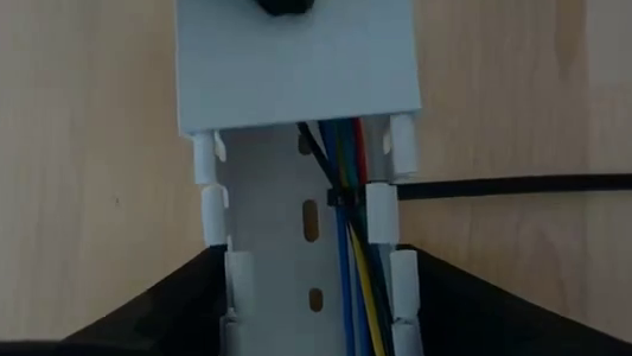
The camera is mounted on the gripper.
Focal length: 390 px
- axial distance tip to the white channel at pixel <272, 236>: 1.5 cm
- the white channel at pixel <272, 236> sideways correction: left by 1.3 cm
